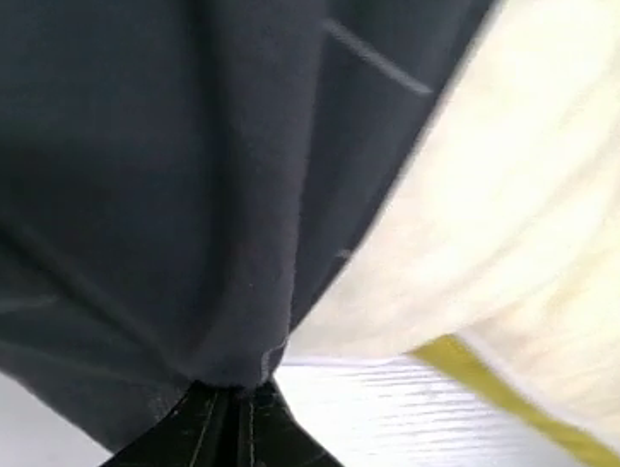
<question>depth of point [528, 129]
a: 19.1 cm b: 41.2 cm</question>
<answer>a</answer>
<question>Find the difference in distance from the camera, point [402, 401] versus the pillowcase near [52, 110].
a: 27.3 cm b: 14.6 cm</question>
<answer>b</answer>
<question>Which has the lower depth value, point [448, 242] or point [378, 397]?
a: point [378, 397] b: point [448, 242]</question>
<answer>b</answer>
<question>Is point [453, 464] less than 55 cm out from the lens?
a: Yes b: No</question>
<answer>a</answer>
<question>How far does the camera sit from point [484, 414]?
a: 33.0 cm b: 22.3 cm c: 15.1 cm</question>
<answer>a</answer>
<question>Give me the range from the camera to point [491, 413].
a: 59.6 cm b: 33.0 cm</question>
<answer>b</answer>
